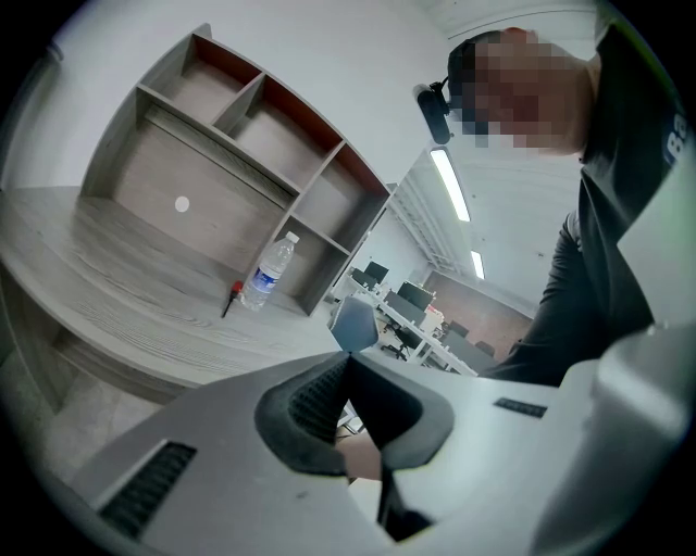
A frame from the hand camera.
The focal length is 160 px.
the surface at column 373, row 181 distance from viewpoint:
52.1 cm
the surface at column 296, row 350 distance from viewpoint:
35.9 cm
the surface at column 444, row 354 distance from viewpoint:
170.3 cm
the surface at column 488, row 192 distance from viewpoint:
165.8 cm
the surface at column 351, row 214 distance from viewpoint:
62.6 cm
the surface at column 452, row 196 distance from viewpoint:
169.0 cm
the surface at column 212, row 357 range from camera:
19.7 cm
